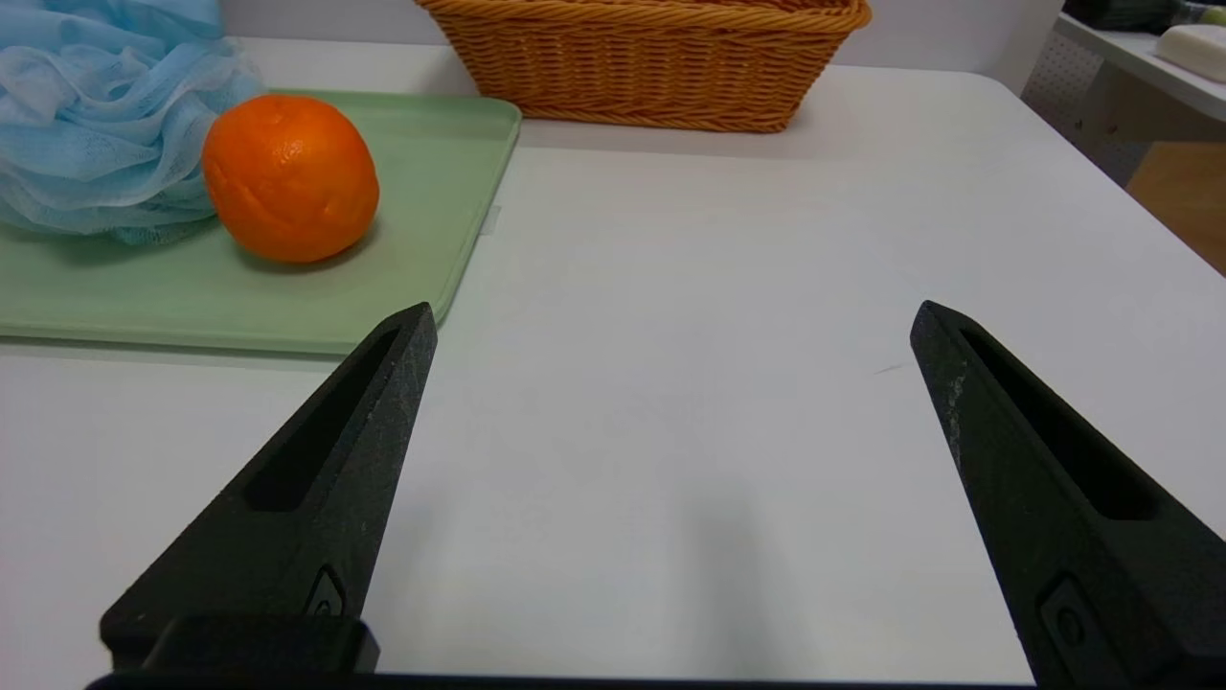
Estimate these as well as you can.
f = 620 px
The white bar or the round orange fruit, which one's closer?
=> the round orange fruit
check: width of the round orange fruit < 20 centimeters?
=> yep
